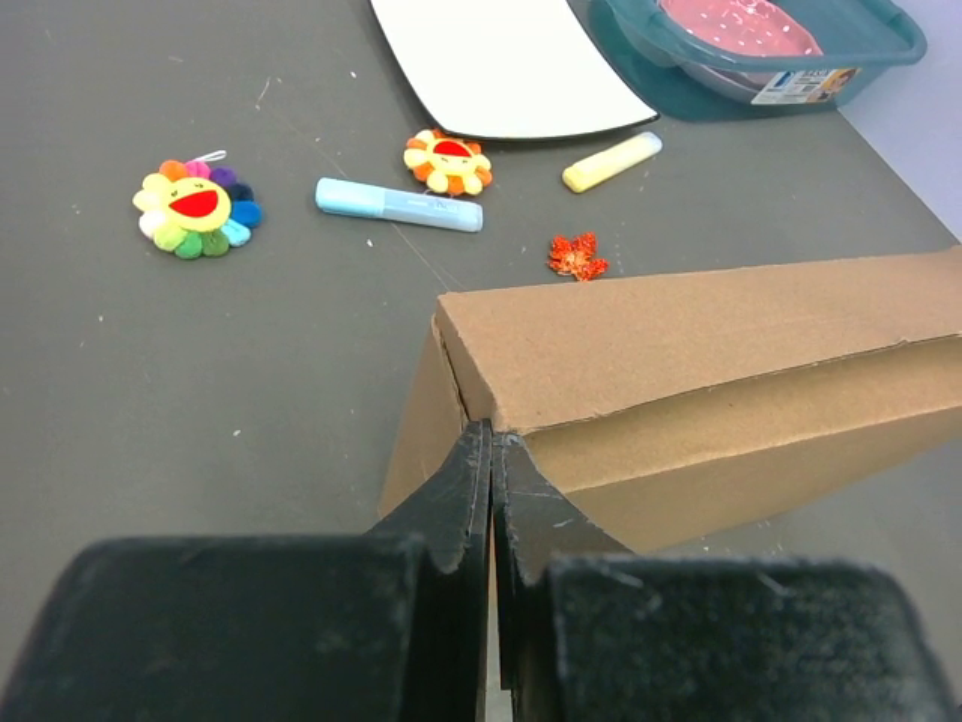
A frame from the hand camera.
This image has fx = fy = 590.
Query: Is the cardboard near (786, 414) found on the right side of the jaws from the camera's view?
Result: Yes.
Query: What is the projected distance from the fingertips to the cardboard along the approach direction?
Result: 26 mm.
